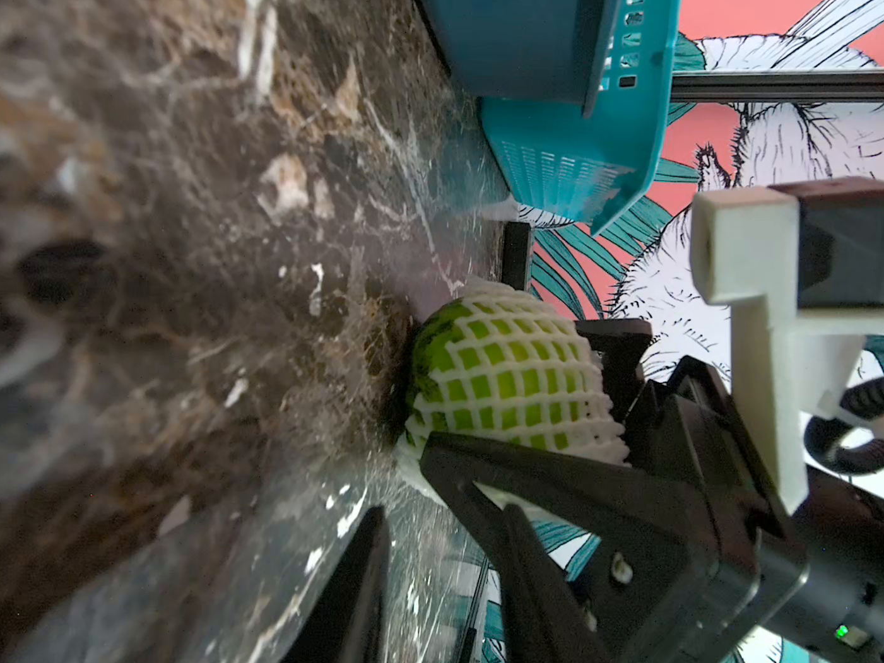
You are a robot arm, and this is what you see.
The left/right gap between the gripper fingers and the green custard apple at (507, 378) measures 2.3 centimeters to the right.
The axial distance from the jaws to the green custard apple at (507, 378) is 5.5 centimeters.
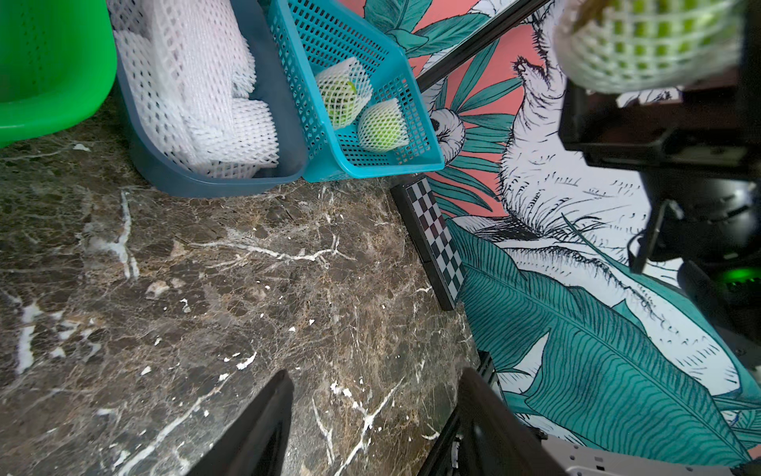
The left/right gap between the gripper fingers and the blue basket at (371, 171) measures 0.3 centimeters to the left.
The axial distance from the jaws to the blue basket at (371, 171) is 26.9 centimeters.
